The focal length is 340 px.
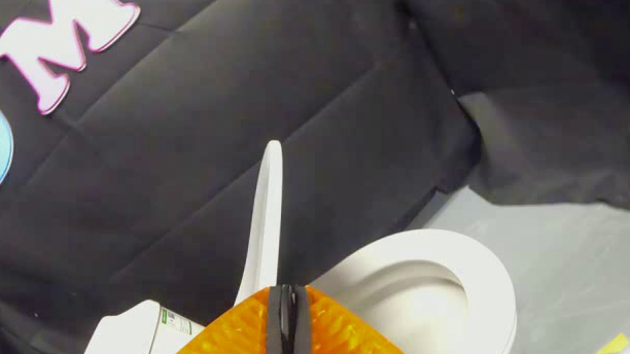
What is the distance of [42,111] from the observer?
61.2 centimetres

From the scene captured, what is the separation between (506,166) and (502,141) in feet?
0.275

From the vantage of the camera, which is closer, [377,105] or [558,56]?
[558,56]

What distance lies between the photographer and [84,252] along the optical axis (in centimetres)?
73.5

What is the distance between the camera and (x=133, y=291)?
31.04 inches

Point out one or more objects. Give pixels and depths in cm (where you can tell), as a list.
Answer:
- tank (123, 350): 38.9 cm
- open seat ring (483, 289)

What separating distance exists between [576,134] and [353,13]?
2.076 feet

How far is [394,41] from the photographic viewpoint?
76.1 cm

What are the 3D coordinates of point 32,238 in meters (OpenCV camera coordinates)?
(-0.795, 0.219, 0.699)

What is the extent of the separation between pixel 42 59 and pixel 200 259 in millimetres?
707

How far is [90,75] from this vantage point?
61.4 centimetres

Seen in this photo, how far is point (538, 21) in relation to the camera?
49.2 cm

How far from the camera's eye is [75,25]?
0.570 metres

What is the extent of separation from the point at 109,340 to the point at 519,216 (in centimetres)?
92.0

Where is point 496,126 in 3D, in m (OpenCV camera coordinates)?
(0.502, -0.152, 0.825)

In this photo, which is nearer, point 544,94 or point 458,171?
point 544,94

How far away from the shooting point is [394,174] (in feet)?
2.774

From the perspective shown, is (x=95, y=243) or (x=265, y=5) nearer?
(x=265, y=5)
